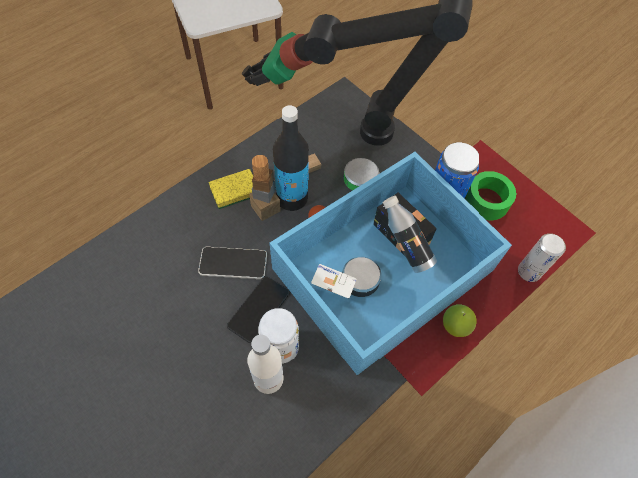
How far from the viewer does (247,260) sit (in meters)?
1.184

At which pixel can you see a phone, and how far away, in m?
[256, 307], 1.130 m

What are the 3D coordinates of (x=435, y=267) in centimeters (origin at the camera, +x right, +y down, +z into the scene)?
(26.2, 6.4, 119.2)

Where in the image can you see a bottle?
[291,163]

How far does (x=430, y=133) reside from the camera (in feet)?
8.586

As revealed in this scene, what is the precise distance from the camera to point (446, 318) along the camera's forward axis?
3.574ft

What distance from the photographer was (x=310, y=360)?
108.5 cm

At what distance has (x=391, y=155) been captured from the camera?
1350 millimetres

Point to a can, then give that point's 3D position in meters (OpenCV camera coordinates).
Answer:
[363, 275], at (0.096, 0.078, 1.139)

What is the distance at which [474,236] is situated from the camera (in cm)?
116.9

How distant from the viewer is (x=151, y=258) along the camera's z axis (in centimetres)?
118.9

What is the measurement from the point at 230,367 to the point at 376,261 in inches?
15.49

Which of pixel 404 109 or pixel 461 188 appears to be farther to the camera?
pixel 404 109

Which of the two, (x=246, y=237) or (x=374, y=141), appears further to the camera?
(x=374, y=141)

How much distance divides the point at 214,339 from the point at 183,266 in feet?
0.616

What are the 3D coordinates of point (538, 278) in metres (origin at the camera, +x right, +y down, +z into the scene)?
(0.485, 0.087, 1.166)

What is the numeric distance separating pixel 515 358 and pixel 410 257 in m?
1.220

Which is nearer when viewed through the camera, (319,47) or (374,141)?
(319,47)

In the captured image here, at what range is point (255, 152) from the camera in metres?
1.343

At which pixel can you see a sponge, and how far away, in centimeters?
(232, 188), 125.6 centimeters

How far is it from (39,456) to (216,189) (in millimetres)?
650
